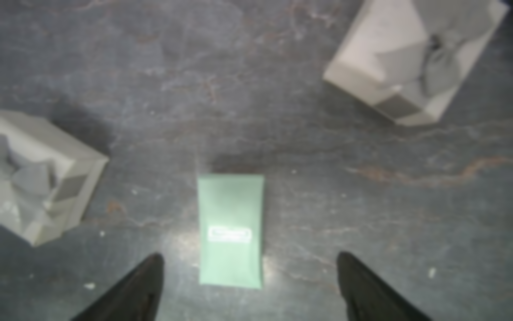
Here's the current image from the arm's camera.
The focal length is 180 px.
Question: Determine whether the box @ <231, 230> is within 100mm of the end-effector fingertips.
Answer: yes

